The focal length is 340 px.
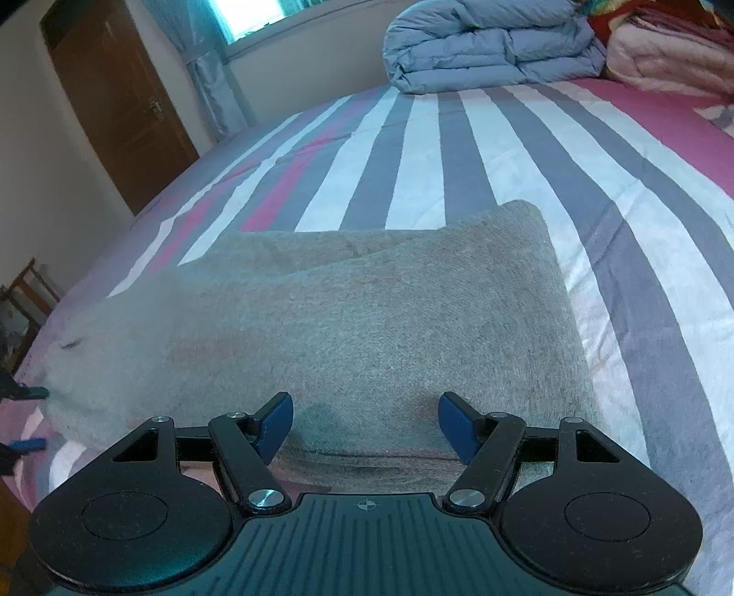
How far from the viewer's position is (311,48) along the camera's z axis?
49.08 inches

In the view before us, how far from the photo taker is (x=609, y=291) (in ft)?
0.561

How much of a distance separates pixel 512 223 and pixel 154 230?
0.707 m

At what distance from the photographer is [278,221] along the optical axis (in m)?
0.384

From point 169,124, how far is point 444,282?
212.2cm

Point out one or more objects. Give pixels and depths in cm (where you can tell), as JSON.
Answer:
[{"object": "folded blue quilt", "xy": [490, 41], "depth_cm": 54.5}, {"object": "pink blanket", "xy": [664, 50]}, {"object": "brown door", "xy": [120, 105], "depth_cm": 141.8}, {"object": "bright window", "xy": [256, 13]}, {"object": "pants", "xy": [347, 330], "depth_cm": 20.5}, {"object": "striped bedsheet", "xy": [505, 151], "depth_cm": 33.4}]

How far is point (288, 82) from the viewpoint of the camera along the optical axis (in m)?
1.373

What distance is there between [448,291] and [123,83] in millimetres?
2399

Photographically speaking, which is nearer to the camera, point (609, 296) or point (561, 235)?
point (609, 296)

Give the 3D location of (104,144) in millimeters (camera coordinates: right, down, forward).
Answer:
(-1843, -1236, 1626)

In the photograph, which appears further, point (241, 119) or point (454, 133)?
point (241, 119)

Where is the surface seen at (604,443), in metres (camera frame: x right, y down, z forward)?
(0.061, 0.032, 0.068)

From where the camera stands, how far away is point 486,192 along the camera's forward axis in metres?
0.286

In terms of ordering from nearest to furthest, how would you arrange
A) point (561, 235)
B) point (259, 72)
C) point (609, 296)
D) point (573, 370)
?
point (573, 370) < point (609, 296) < point (561, 235) < point (259, 72)

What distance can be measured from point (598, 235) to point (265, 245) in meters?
0.288

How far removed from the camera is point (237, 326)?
24.3 centimetres

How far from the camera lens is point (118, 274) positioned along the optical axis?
1.732ft

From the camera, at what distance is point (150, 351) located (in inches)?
10.69
